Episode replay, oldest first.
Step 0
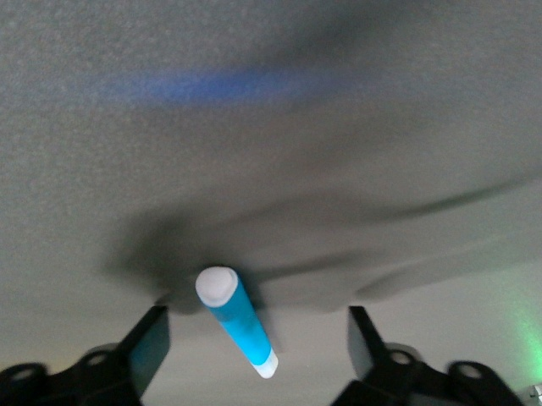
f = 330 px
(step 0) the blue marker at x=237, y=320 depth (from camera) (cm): 12.6
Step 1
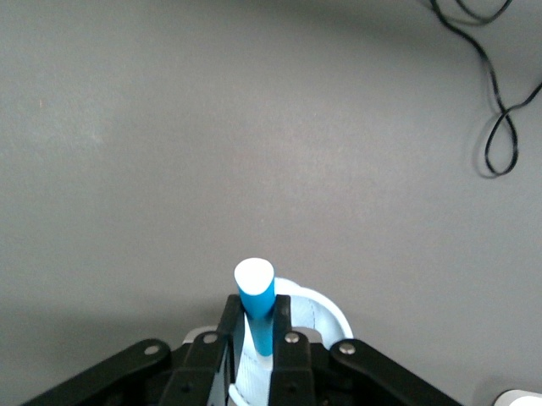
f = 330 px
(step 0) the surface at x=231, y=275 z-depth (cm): 11.6
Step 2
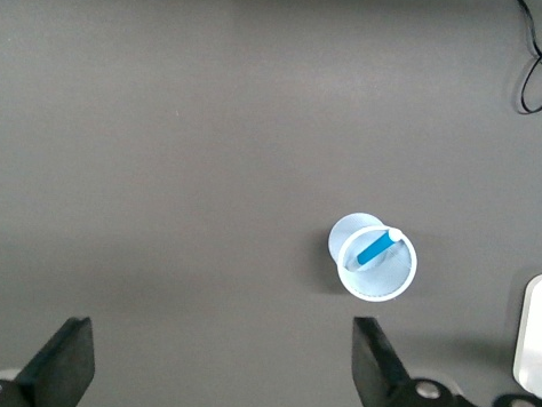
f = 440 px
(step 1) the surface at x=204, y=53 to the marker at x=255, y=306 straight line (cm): 28.0
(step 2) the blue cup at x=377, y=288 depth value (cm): 54.4
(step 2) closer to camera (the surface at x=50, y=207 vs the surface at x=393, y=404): surface at x=393, y=404
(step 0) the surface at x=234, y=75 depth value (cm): 6.3
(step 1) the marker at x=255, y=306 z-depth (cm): 13.7
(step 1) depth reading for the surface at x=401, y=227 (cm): 33.7
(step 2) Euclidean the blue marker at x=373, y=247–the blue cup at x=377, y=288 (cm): 5.0
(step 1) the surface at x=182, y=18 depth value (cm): 33.0
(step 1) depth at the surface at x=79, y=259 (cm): 29.4
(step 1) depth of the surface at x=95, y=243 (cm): 29.7
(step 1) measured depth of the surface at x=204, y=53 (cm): 32.9
